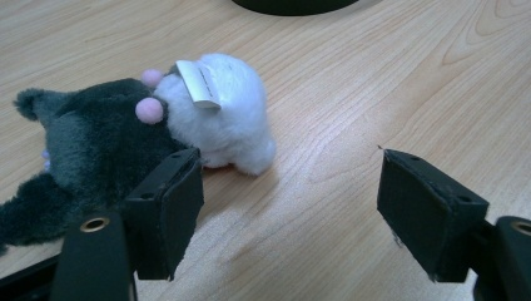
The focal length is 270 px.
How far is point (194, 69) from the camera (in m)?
0.101
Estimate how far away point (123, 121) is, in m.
0.110
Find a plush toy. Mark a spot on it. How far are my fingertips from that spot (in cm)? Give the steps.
Where the fingertips would meet: pixel (288, 168), depth ≈ 11.4 cm
Plush toy: pixel (226, 129), depth ≈ 11.3 cm
Forward = object depth − fingertip depth = 11.3 − 11.4 = -0.1 cm
Right of the fingertips ≈ -2.6 cm
Down from the fingertips ≈ -1.6 cm
Total distance = √(forward² + right² + down²) = √((-0.1)² + (-2.6)² + (-1.6)²) = 3.1 cm
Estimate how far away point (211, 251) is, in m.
0.126
